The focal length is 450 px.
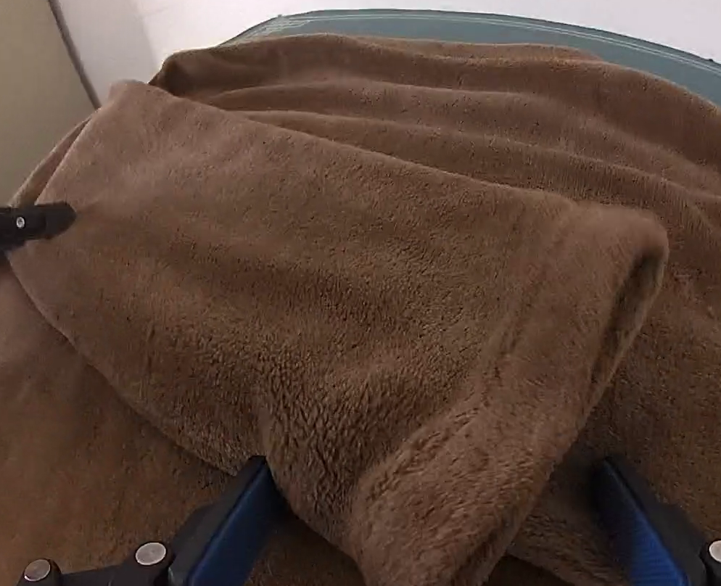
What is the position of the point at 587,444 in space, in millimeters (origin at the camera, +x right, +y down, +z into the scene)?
(53, 36, 92)

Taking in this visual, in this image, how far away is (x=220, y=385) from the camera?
11.0cm

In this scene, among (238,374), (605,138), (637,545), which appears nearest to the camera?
(637,545)

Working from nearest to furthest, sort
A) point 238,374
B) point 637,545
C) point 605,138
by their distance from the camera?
point 637,545 < point 238,374 < point 605,138

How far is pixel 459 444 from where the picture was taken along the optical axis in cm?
8.0

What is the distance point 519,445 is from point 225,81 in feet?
0.862

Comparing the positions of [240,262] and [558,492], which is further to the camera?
[240,262]

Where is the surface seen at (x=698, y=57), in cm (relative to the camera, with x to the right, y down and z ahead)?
(31.2, -24.1, 29.5)

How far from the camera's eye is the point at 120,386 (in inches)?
5.00

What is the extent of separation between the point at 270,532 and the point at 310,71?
8.97 inches

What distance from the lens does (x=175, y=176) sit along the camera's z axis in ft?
0.543

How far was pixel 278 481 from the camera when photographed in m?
0.095

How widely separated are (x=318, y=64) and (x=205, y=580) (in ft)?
0.800

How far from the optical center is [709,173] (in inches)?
5.39

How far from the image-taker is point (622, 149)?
147 mm

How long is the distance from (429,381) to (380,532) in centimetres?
3.3

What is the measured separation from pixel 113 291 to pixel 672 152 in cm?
22.0

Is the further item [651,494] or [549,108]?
[549,108]

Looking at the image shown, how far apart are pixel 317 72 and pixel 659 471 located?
24.2 centimetres

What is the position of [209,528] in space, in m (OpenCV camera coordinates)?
(-0.031, 0.045, 0.076)

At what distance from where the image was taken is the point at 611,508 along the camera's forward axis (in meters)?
0.077

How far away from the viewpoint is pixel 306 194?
0.449 feet

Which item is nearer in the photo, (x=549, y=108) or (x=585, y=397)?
(x=585, y=397)
